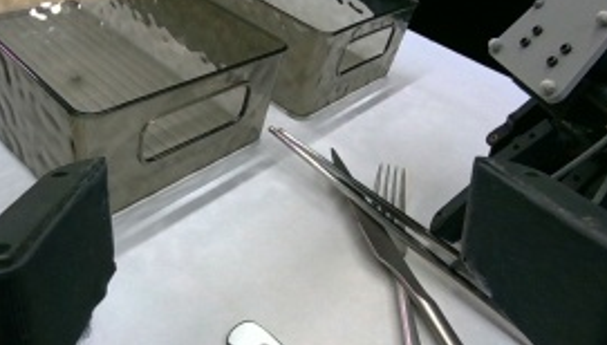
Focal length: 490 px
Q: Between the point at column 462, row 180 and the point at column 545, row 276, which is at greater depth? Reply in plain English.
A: The point at column 462, row 180 is farther.
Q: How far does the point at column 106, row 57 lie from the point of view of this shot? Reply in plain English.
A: Maybe 0.383 metres.
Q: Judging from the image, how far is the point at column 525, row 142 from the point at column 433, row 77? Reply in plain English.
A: Straight line: 0.243 metres.
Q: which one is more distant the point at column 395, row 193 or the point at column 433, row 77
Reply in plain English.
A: I think the point at column 433, row 77.
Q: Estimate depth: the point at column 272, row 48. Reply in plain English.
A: Estimated at 0.317 metres.
